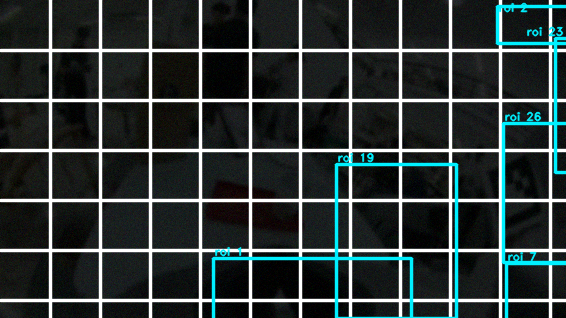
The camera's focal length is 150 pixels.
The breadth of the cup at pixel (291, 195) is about 5.7cm.
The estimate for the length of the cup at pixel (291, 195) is 9.9cm.
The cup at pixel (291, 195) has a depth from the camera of 26.2cm.
